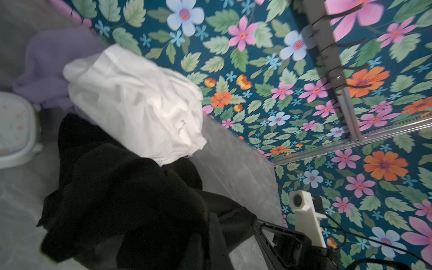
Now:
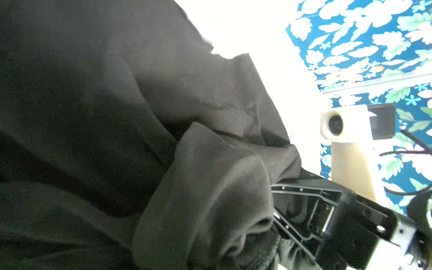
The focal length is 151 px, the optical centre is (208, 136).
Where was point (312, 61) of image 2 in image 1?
[255, 142]
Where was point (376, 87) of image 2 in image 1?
[306, 156]
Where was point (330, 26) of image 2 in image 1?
[254, 126]
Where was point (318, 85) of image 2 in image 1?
[268, 156]
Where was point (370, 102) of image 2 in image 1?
[306, 167]
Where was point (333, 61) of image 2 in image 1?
[269, 142]
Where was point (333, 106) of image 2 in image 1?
[284, 171]
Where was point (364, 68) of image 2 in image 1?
[291, 145]
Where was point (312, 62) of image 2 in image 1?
[255, 143]
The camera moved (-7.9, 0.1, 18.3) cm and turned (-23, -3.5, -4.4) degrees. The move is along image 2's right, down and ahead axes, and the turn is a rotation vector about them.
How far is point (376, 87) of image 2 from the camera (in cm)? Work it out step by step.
In image 1: (306, 156)
Lens distortion: small
Corrected for the turn = (306, 156) rotated by (23, 3.5, 4.4) degrees = (322, 102)
Parallax in x = 322 - 376 = -54 px
Pixels from centre = 322 - 208 = 114 px
Depth = (focal length * move right - pixels from centre * move ahead) / parallax = (151 * (-7.9) - 114 * 18.3) / (-54) = (-1192.9 - 2086.2) / (-54) = -3279.1 / (-54) = 60.7 cm
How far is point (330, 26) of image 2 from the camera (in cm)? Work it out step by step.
In image 1: (254, 126)
Lens distortion: small, but non-square pixels can throw off triangulation
Depth by eye ~ 42.3 cm
